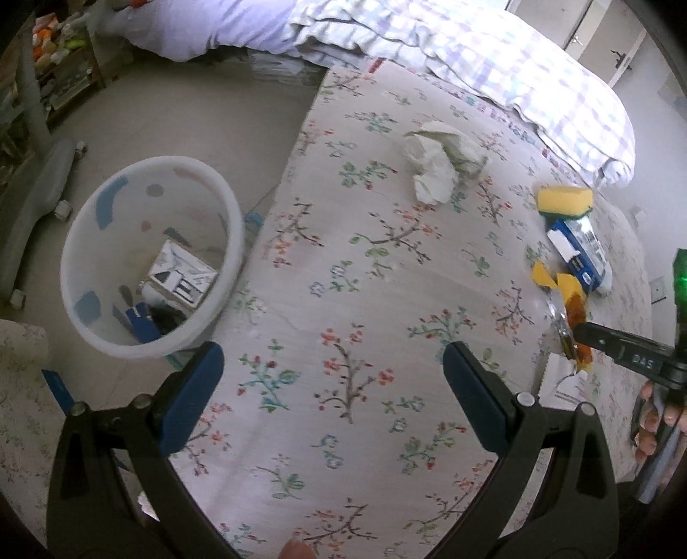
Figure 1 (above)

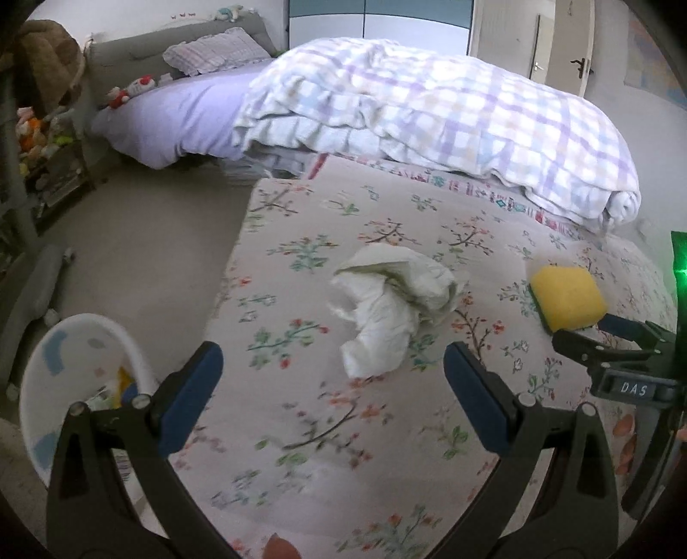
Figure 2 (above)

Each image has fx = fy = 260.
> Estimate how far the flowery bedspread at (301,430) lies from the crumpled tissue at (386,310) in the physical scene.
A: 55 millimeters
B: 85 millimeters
B
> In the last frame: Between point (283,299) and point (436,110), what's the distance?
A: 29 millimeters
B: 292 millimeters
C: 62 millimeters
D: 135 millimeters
B
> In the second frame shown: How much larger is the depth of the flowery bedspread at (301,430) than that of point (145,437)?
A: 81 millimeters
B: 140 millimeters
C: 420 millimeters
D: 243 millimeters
A
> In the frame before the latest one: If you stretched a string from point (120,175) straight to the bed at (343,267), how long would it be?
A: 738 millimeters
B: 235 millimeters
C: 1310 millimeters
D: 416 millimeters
B
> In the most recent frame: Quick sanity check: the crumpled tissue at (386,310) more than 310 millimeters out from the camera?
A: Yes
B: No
B
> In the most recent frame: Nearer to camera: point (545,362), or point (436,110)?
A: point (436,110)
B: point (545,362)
B
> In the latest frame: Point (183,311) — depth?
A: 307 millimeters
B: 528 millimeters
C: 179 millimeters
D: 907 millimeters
B
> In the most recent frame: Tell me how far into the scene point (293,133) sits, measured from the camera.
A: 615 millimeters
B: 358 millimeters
B
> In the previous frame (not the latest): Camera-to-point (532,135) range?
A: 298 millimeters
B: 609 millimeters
A
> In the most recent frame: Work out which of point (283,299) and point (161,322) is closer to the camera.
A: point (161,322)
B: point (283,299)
B
